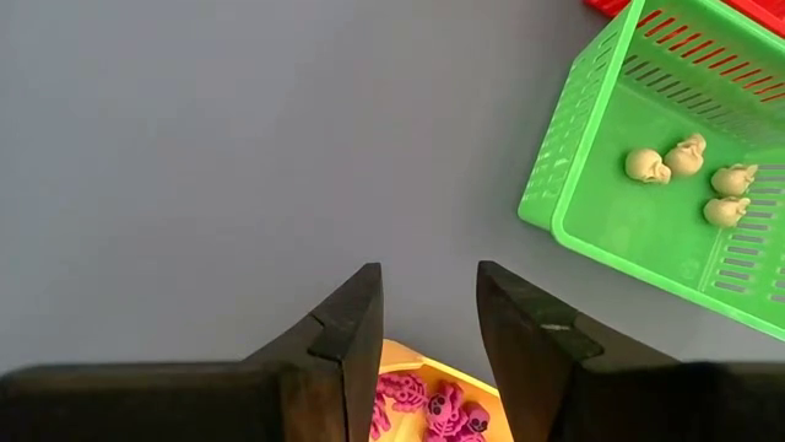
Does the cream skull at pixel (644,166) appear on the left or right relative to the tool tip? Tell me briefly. Hmm, right.
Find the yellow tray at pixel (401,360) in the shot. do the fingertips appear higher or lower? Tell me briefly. The fingertips are higher in the shot.
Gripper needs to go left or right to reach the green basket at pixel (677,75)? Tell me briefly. The green basket at pixel (677,75)? right.
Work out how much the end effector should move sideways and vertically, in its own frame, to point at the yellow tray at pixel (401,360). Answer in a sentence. In the tool frame, pointing the fingers straight at the yellow tray at pixel (401,360) calls for a shift of 6 millimetres to the left and 47 millimetres down.
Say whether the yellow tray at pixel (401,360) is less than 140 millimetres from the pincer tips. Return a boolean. true
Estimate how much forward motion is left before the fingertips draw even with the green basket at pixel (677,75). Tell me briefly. 109 millimetres or so.
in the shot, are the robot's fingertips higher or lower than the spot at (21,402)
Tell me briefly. The robot's fingertips are higher in the shot.
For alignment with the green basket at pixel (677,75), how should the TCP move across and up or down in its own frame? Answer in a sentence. It's 129 millimetres to the right and 55 millimetres up in the gripper's frame.
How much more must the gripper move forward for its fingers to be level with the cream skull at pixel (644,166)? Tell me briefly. 102 millimetres along the approach axis.
